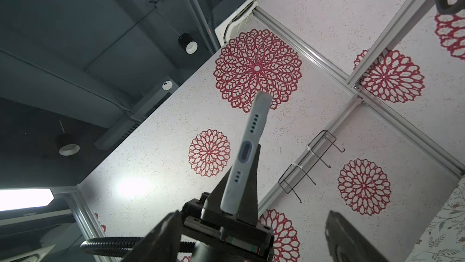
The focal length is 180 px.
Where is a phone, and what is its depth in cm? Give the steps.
Location: (235, 186)
Opposite edges: (227, 212), (265, 92)
Size in the image = √((265 − 227)² + (212 − 92)²) = 126 px
True size ≈ 7.0 cm
Depth = focal length × true size / size in the image = 180 × 7.0 / 126 = 10.0 cm
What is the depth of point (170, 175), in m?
0.705
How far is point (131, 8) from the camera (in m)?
2.308
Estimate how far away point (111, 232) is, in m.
0.672
